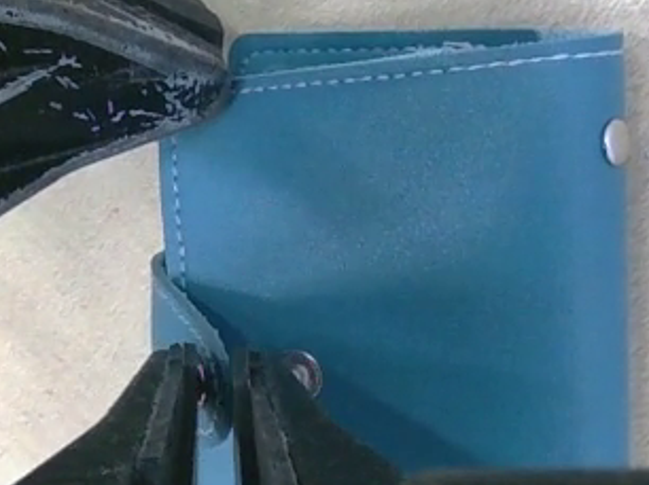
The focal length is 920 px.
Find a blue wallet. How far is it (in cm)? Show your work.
Position in the image: (395, 193)
Endpoints: (163, 253), (621, 247)
Apparent size = √((621 - 163)² + (253 - 247)²) = 458 px
True size ≈ 7.7 cm
Distance from the camera = focal length · true size / apparent size = 920 · 7.7 / 458 = 15.5 cm
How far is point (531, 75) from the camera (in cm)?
13.1
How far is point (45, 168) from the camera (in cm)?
14.4
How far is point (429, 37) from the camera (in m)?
0.154
